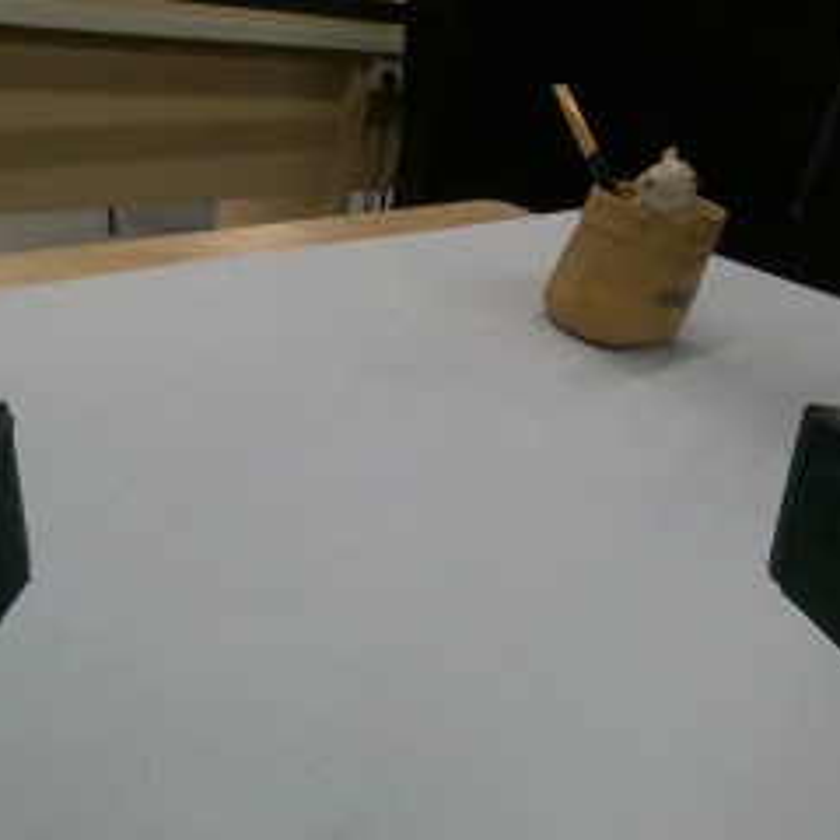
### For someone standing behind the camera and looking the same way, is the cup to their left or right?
Right.

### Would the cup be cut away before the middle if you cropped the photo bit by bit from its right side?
Yes.

